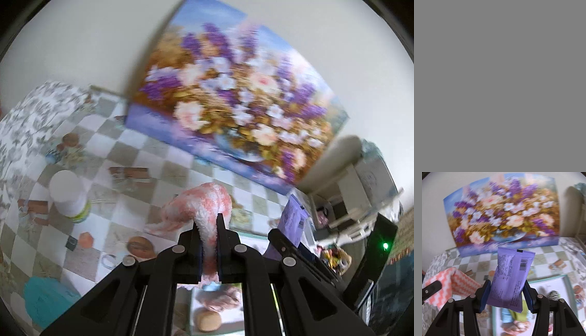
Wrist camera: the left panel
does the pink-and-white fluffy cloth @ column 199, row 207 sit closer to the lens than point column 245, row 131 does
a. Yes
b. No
a. Yes
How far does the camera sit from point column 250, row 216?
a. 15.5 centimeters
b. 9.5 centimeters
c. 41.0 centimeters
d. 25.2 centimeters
c. 41.0 centimeters
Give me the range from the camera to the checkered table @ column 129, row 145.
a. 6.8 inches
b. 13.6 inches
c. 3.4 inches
b. 13.6 inches
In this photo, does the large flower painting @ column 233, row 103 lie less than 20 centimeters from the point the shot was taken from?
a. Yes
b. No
b. No
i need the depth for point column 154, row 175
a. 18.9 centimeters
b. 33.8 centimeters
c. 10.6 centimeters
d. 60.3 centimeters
b. 33.8 centimeters
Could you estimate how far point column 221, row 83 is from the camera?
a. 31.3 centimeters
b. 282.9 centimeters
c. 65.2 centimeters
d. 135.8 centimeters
a. 31.3 centimeters
